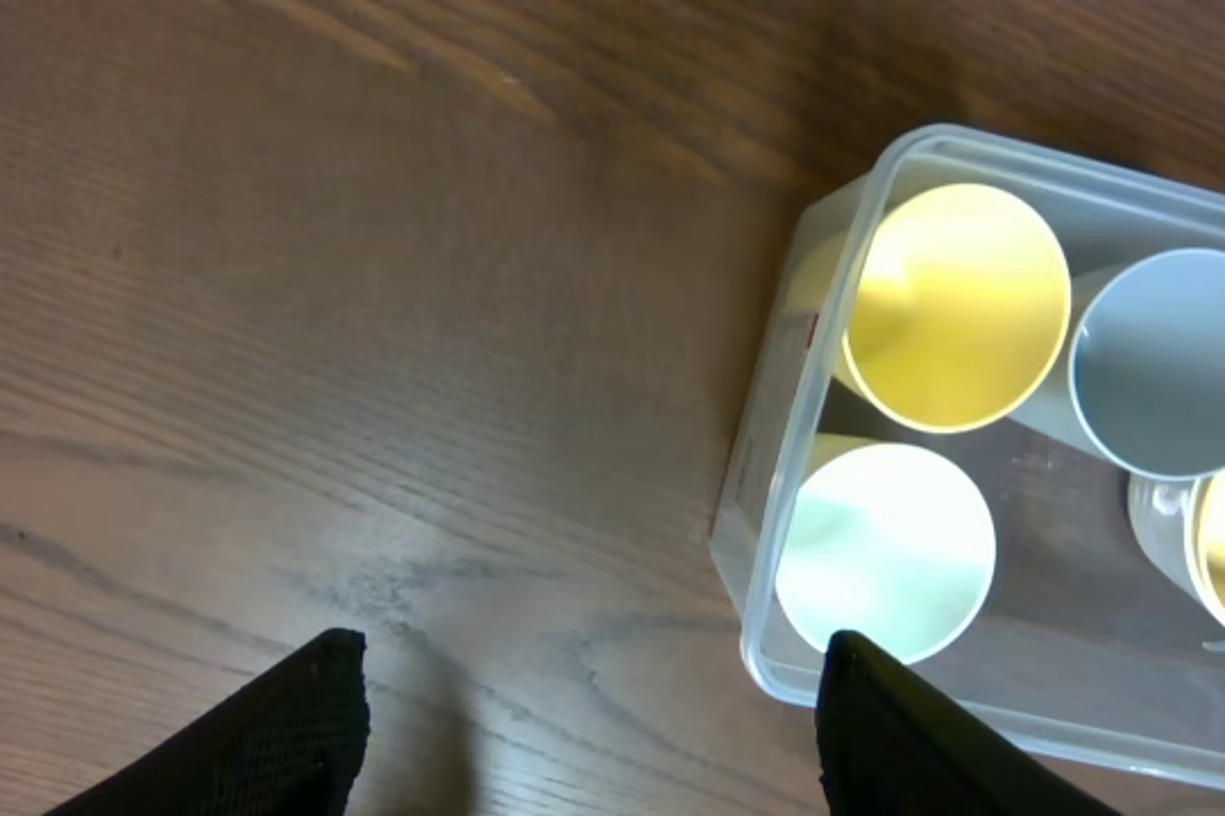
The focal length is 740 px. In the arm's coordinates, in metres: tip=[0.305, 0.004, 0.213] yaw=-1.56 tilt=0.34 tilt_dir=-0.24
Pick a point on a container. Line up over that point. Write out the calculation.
Container: at (1083, 667)
Going straight down, the gripper lands at: (534, 421)
Gap right in the picture ≈ 0.265 m
Gap up in the picture ≈ -0.121 m
Picture right, in the arm's axes = (cos(yaw), sin(yaw)) = (cos(-1.56), sin(-1.56)) = (0.011, -1.000)
Picture up, in the arm's axes = (-sin(yaw), cos(yaw)) = (1.000, 0.011)
Move = gap right × picture right + gap up × picture up = 0.265 × (0.011, -1.000) + (-0.121) × (1.000, 0.011) = (-0.118, -0.266) m
New position = tip + move = (0.305, 0.004) + (-0.118, -0.266) = (0.187, -0.262) m
Distance to move = √((-0.118)² + (-0.266)²) = 0.291 m
Already lined up (within 0.02 m)? 0.291 ≥ 0.02, so no
